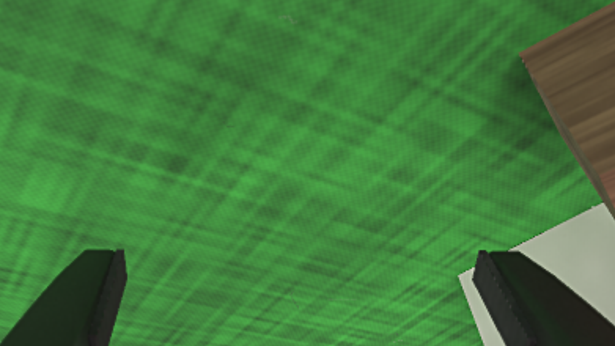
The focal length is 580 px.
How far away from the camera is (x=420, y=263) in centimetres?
18.7

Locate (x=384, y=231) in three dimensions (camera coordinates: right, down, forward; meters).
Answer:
(0.022, 0.017, 0.171)

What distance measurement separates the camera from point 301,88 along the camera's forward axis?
12.6cm

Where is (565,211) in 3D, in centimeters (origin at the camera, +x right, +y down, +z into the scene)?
(7.2, 1.1, 17.6)

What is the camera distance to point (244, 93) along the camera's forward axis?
12.4 centimetres

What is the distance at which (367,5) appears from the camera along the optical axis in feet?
0.370

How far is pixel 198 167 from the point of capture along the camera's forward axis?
0.458 ft

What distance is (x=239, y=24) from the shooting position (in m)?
0.111

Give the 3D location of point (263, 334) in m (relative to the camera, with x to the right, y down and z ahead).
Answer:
(-0.016, 0.057, 0.209)

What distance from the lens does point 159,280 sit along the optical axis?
6.87 inches

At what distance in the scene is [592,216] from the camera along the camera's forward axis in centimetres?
17.4

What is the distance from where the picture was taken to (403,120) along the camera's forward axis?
0.138 meters
